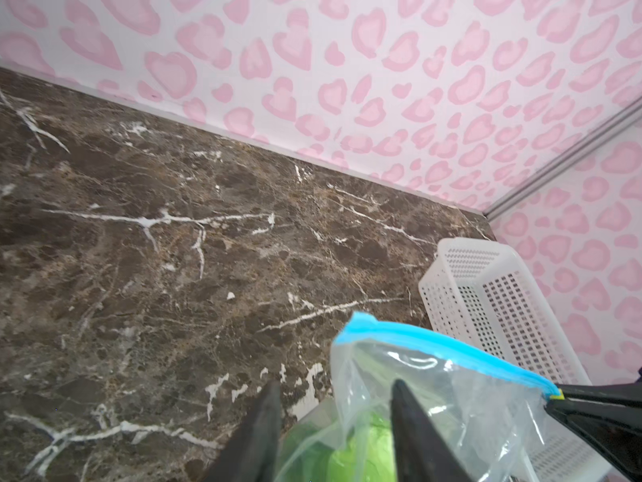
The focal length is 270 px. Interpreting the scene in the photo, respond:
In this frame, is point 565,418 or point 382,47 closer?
point 565,418

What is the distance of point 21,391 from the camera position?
253mm

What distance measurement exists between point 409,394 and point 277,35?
0.49 meters

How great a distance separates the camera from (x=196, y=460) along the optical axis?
27.7cm

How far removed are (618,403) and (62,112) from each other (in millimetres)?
689

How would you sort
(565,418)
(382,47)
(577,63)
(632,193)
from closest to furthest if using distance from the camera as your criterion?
1. (565,418)
2. (382,47)
3. (577,63)
4. (632,193)

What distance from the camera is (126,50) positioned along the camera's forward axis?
41.8cm

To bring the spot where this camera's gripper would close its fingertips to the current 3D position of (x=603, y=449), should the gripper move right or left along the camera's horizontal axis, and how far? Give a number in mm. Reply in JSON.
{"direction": "right", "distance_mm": 219}

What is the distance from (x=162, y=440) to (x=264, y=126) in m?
0.48

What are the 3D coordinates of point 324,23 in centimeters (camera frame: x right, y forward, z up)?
(0.6, 41.4, 31.2)

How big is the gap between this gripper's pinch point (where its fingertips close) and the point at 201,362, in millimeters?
278

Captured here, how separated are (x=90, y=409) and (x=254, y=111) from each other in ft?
1.52

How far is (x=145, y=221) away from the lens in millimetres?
371

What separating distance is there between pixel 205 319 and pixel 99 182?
222mm

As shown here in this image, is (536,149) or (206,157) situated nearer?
(206,157)

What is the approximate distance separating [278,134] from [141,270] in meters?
0.35

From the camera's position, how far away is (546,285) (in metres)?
0.71

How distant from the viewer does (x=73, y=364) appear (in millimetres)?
275

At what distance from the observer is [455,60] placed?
476mm

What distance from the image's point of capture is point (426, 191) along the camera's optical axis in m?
0.76

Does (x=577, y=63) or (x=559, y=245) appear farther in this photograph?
(x=559, y=245)

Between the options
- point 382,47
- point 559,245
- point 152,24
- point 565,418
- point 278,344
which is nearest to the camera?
point 565,418

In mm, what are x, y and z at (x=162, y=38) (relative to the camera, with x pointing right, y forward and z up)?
(-233, 411, 280)

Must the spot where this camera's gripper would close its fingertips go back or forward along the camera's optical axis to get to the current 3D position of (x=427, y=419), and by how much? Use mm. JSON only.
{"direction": "back", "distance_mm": 22}

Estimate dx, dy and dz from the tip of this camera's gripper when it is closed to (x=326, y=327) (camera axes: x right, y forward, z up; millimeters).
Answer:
(5, 312, -72)

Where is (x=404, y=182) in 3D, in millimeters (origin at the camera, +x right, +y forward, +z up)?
(227, 719, 146)

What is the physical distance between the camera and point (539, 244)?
734 mm
